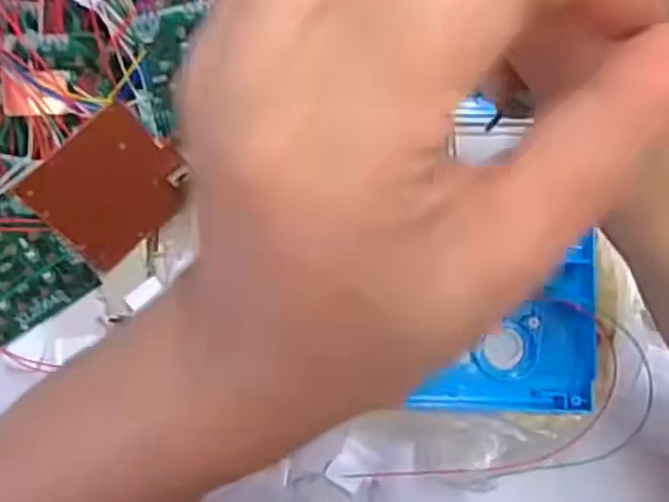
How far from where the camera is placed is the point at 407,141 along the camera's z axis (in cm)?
9.5

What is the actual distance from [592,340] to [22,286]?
0.294m

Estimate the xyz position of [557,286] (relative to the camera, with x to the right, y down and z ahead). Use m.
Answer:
(0.110, 0.017, 0.352)

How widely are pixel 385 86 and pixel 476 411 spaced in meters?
0.286

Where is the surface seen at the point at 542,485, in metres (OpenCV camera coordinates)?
(0.111, 0.126, 0.384)

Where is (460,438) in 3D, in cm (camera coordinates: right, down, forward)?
(6.3, 9.5, 35.6)

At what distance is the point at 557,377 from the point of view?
1.155 ft

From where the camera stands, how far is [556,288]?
0.351 m

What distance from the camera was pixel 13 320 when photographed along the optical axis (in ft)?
1.191

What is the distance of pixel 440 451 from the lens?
0.363 metres

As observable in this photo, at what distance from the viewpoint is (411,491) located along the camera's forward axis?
15.12 inches

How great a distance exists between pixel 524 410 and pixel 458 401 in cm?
3.2

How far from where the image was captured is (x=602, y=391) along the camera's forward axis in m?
0.350

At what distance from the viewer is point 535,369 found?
1.165 feet

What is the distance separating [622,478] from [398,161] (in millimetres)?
349

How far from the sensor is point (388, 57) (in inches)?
3.67
